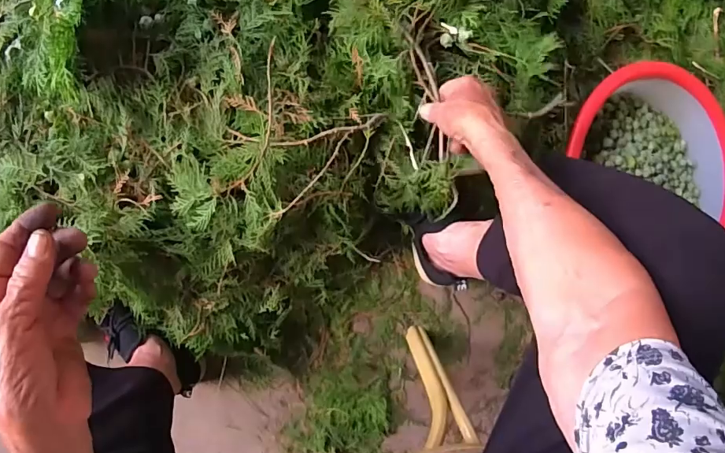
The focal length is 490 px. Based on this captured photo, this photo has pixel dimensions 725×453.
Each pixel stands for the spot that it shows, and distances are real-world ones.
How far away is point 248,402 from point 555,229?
1.840ft

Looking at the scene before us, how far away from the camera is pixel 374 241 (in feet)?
2.200

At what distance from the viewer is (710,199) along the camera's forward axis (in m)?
0.696

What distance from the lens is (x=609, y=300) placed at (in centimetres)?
27.8

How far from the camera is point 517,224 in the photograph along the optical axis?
0.362m

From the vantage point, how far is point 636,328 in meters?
0.249

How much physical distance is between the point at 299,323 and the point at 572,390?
47.8 centimetres

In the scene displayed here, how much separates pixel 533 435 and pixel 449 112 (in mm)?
299

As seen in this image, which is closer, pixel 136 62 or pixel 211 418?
pixel 136 62

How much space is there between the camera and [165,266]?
55.4 cm

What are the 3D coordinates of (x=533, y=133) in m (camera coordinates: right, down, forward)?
(0.220, -0.120, 0.590)

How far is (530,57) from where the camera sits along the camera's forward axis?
51.8cm

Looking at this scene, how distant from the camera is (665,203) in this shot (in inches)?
12.35

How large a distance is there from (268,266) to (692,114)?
0.740 m

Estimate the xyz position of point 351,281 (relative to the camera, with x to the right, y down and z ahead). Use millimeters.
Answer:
(-16, 78, 686)

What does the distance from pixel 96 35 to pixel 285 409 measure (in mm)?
590

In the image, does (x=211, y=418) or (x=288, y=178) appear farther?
(x=211, y=418)

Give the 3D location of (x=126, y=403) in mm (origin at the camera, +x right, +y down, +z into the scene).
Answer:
(-227, 170, 406)

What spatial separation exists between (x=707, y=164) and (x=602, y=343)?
652 mm

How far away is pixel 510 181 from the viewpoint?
1.246ft
